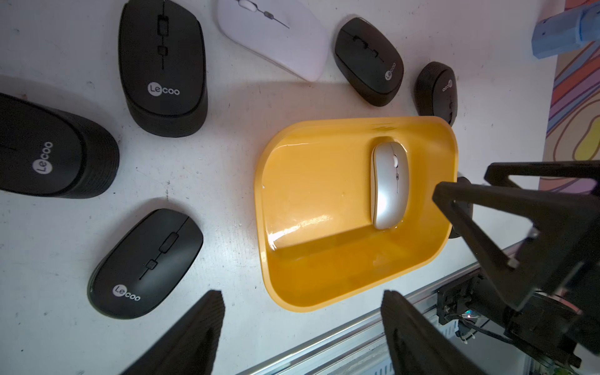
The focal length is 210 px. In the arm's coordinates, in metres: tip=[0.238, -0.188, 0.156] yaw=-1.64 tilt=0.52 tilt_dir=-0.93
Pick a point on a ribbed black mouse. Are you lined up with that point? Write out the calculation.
Ribbed black mouse: pixel (59, 152)
Going straight down, the gripper lands at: (260, 238)
Error right in the picture ≈ -0.127 m
Error up in the picture ≈ 0.064 m
Picture right, in the arm's axes = (cos(yaw), sin(yaw)) = (cos(-1.64), sin(-1.64)) = (-0.069, -0.998)
Picture up, in the arm's axes = (-sin(yaw), cos(yaw)) = (0.998, -0.069)
Move = error right × picture right + error up × picture up = -0.127 × (-0.069, -0.998) + 0.064 × (0.998, -0.069) = (0.073, 0.122) m
New position = tip + move = (0.238, -0.188) + (0.073, 0.122) = (0.311, -0.066) m
Distance to move = √(0.073² + 0.122²) = 0.142 m
Lined up (within 0.02 m)? 0.142 ≥ 0.02, so no
